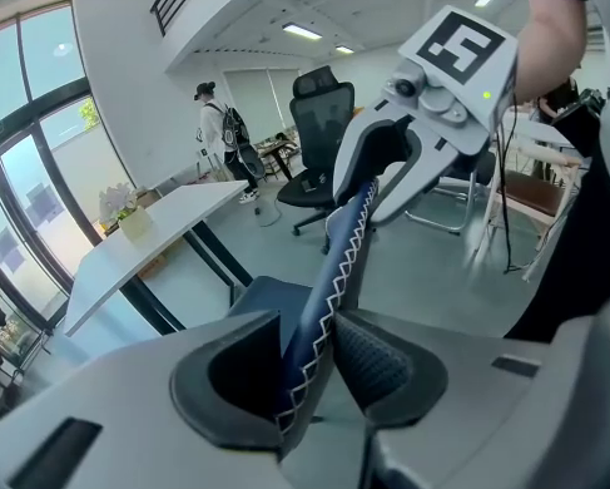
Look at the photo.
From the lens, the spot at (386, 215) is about 0.5 feet away.
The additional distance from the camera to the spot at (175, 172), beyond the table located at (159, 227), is 6.2 feet.
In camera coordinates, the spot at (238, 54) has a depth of 9.5 feet.
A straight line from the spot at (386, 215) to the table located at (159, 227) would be 2.3 feet long.
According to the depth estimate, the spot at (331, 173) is 4.3 feet from the camera.
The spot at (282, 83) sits 13.9 feet from the camera.
